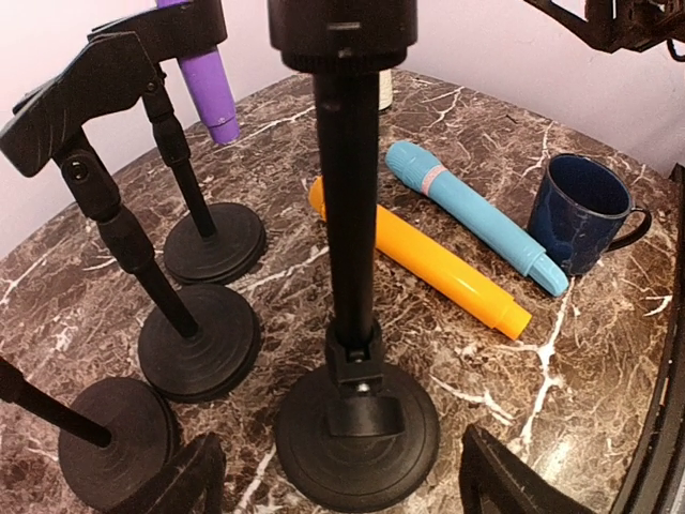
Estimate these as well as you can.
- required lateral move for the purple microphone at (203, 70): left
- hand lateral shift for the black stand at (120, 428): left 16.2 centimetres
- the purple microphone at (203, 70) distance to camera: 23.2 centimetres
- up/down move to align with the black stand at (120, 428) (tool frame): down 11.9 centimetres
